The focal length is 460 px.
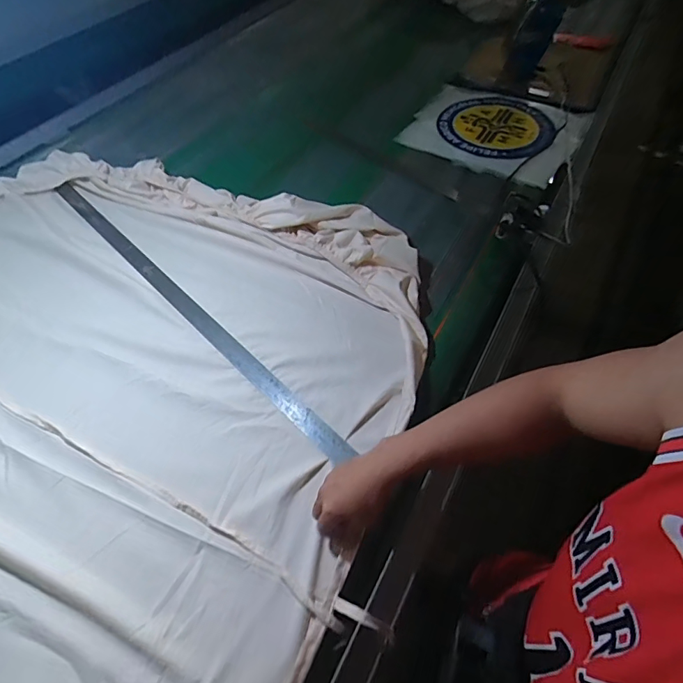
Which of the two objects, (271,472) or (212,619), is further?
(271,472)

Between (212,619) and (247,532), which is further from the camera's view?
(247,532)

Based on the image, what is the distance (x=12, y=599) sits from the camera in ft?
1.83

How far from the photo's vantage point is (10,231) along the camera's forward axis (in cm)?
95.7

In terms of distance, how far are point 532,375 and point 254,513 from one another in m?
0.39

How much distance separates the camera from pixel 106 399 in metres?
0.72

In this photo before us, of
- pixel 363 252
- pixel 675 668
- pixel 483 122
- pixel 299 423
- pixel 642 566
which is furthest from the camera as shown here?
pixel 483 122

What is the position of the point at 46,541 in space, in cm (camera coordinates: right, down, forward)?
(-38.0, 25.8, 59.4)

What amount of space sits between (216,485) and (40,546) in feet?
0.75

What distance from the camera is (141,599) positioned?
1.811 ft

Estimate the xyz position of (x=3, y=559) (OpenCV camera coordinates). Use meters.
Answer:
(-0.427, 0.276, 0.582)

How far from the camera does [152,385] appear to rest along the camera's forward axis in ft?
2.41

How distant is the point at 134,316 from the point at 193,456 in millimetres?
307

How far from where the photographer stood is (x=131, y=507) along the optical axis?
62.3 cm

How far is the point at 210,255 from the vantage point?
89.3 centimetres

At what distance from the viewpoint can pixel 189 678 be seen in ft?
1.66

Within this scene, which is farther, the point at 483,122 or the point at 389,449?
the point at 483,122

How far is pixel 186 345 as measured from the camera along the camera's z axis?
785 mm

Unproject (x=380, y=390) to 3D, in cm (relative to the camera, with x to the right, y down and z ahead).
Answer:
(6.2, 7.7, 72.5)

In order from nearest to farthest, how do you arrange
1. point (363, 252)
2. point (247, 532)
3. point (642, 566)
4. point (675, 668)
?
point (675, 668), point (642, 566), point (247, 532), point (363, 252)

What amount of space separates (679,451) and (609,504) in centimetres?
7.3

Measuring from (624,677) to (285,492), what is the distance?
1.411 feet

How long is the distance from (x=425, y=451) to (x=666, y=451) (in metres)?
0.26
